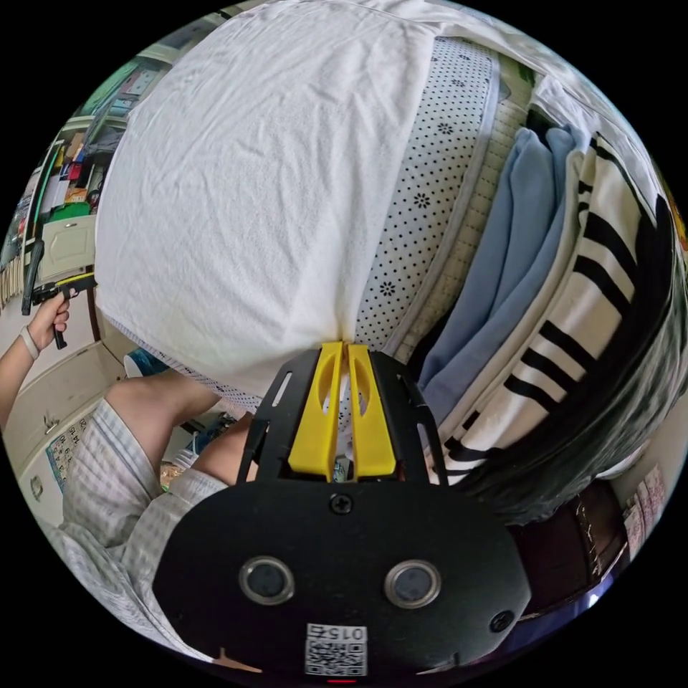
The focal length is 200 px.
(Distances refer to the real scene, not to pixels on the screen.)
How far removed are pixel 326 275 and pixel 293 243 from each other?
34 mm

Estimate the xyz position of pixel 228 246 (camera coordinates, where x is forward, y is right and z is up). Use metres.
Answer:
(0.137, -0.096, 0.083)

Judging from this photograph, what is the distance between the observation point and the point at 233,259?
0.463 ft

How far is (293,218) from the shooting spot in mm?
122

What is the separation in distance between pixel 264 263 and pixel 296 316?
49 mm

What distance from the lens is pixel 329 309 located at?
15.3 centimetres

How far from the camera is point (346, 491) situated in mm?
48

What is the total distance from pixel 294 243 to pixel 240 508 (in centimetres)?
14.9

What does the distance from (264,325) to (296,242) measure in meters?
0.07

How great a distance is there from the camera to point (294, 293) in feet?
0.49

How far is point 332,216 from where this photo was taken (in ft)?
0.40

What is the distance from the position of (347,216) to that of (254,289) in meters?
0.09

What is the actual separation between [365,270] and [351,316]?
36 millimetres

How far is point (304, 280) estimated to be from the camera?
0.14 m

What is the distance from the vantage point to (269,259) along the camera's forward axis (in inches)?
5.45

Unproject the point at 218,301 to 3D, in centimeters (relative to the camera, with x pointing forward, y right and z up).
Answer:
(15.9, -11.6, 4.3)

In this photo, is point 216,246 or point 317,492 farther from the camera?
point 216,246

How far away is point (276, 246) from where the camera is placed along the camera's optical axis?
0.438 feet

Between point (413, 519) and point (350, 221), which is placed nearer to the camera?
point (413, 519)

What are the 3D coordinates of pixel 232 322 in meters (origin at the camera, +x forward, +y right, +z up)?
(0.166, -0.103, 0.024)
